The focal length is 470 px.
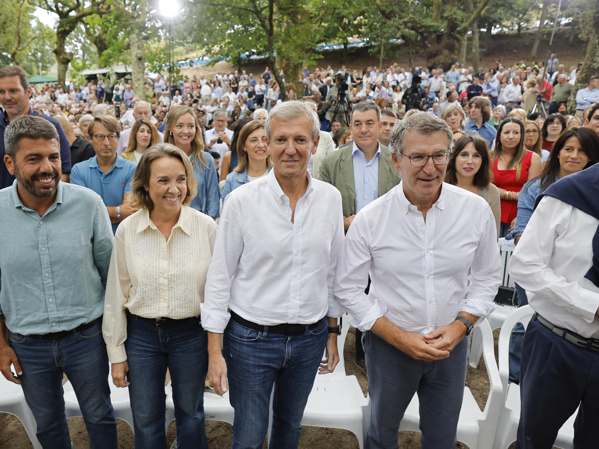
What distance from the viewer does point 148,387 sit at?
2362 millimetres

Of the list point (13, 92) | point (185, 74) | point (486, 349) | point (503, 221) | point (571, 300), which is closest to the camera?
point (571, 300)

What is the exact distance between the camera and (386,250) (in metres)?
2.34

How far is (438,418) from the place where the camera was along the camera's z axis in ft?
8.09

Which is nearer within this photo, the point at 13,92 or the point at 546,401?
the point at 546,401

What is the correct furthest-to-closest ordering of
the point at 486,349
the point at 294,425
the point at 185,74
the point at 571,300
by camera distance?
1. the point at 185,74
2. the point at 486,349
3. the point at 294,425
4. the point at 571,300

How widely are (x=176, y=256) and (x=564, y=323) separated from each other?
191cm

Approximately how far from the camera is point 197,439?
2.57 metres

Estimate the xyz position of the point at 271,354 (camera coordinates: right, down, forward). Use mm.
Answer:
(-141, 641, 2246)

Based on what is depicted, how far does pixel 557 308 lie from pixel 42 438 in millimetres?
2803

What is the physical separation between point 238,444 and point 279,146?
5.09 ft

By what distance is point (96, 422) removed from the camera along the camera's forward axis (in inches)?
99.4

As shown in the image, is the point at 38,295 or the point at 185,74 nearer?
the point at 38,295

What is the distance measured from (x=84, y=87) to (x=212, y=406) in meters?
30.4

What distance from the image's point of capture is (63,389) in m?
2.74

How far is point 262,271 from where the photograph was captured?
2210 millimetres

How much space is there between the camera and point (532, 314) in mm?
2938

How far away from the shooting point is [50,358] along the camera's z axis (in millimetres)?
2322

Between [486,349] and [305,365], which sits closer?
[305,365]

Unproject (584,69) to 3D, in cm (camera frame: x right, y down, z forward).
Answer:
(797, -431, 1384)

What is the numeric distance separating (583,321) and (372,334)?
0.98 m

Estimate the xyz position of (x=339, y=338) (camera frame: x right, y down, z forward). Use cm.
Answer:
(29, 84, 337)

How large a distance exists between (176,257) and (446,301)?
1368 mm
